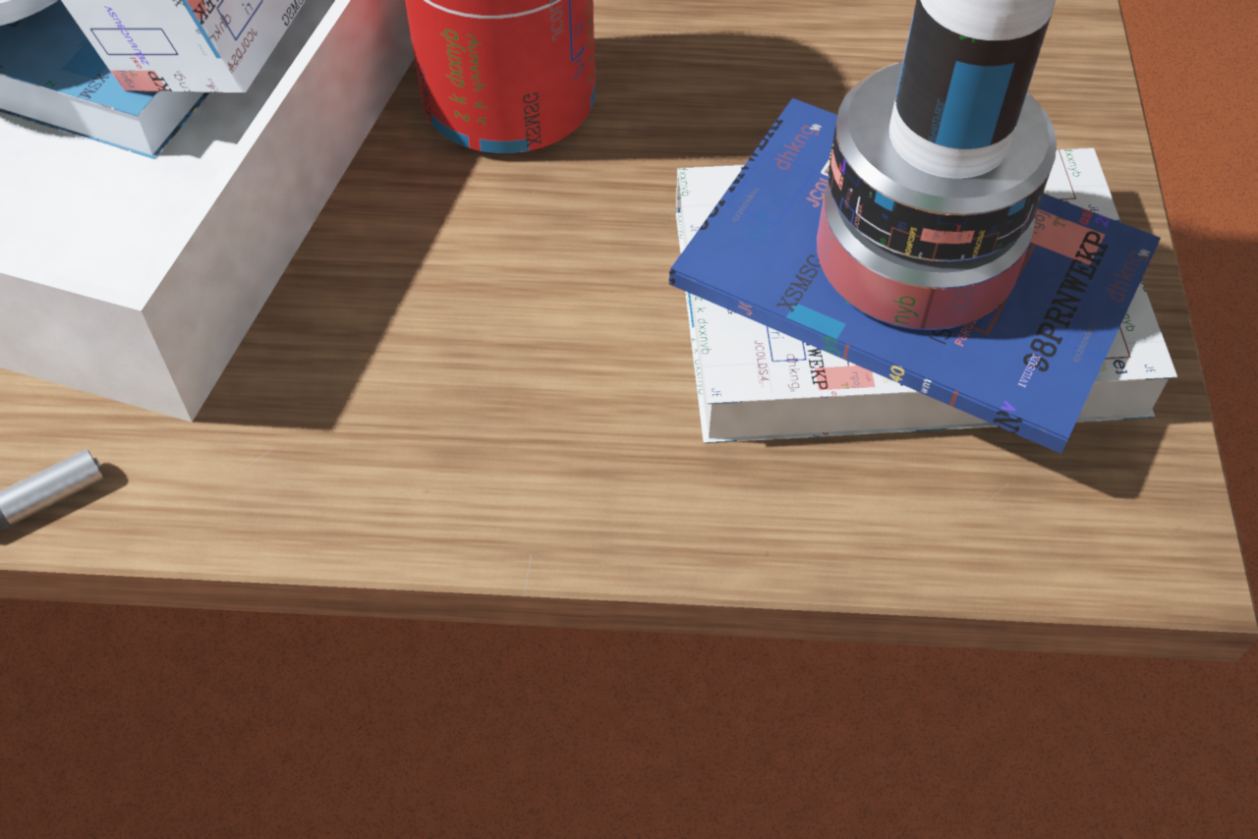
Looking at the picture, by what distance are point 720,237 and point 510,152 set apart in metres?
0.132

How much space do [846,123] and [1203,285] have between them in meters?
1.043

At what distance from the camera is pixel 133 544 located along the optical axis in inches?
21.73

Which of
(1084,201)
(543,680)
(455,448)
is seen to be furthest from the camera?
(543,680)

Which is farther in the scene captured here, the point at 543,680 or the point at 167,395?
the point at 543,680

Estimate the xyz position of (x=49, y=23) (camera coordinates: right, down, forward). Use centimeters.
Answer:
(-28.6, -19.6, 68.2)

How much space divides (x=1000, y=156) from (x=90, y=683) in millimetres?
956

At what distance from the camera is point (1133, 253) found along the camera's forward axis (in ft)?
1.931

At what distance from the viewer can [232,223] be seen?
575mm

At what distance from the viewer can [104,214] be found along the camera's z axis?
25.54 inches

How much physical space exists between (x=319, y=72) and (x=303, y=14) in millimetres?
133

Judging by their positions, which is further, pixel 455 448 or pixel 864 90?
pixel 455 448

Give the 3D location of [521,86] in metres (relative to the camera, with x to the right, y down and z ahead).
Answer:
(-0.049, -0.153, 0.635)

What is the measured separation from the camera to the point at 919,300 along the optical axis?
54.5cm

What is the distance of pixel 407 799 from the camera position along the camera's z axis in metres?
1.129

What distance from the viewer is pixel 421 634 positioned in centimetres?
121.2

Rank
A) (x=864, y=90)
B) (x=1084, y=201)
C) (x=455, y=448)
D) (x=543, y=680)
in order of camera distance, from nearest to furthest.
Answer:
1. (x=864, y=90)
2. (x=455, y=448)
3. (x=1084, y=201)
4. (x=543, y=680)

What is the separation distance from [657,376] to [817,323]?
76mm

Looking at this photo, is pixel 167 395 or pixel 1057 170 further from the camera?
pixel 1057 170

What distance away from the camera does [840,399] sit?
0.563 metres

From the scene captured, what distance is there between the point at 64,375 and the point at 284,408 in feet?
0.310

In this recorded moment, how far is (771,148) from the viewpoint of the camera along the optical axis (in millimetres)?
624

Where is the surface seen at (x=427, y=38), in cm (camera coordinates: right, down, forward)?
(-9.2, -17.3, 62.7)
